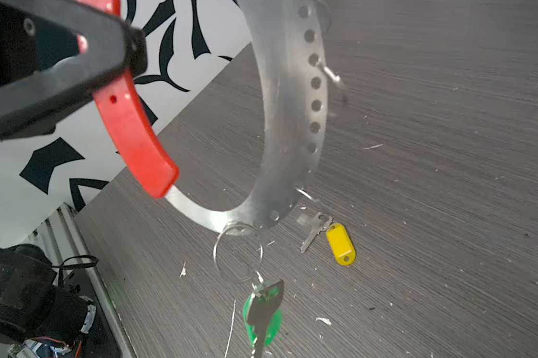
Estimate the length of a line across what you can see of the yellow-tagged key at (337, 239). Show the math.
Actual size ≈ 4.5 cm
Edge pixels: (331, 225), (350, 264)
Apparent size = √((350 − 331)² + (264 − 225)²) = 43 px
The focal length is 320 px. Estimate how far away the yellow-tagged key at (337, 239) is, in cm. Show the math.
Distance from the camera = focal length × actual size / apparent size = 320 × 4.5 / 43 = 33.5 cm
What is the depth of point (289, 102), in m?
0.13
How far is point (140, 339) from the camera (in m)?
0.40
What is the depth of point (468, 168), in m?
0.34
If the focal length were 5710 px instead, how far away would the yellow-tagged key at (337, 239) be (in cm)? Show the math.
Distance from the camera = focal length × actual size / apparent size = 5710 × 4.5 / 43 = 597.6 cm
